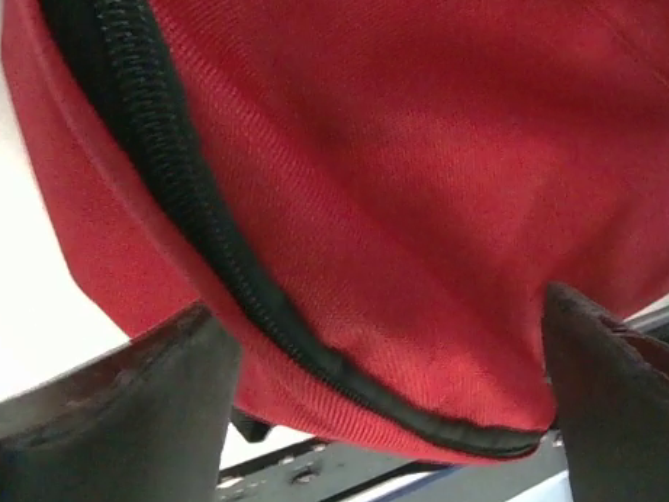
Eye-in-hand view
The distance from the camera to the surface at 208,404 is 12.2 centimeters.
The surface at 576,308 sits 12.0 centimeters from the camera.
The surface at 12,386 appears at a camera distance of 23.3 centimeters.
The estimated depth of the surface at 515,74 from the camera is 20.8 centimeters.
